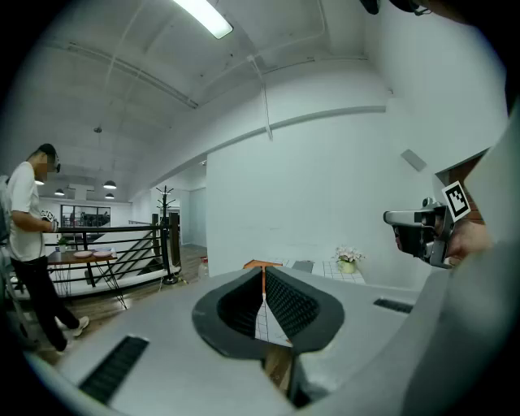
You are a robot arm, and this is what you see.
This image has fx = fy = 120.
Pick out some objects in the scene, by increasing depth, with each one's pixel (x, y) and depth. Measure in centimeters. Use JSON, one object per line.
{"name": "flower pot", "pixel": [348, 267], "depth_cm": 69.3}
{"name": "black coat rack", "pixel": [170, 279], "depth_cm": 180.9}

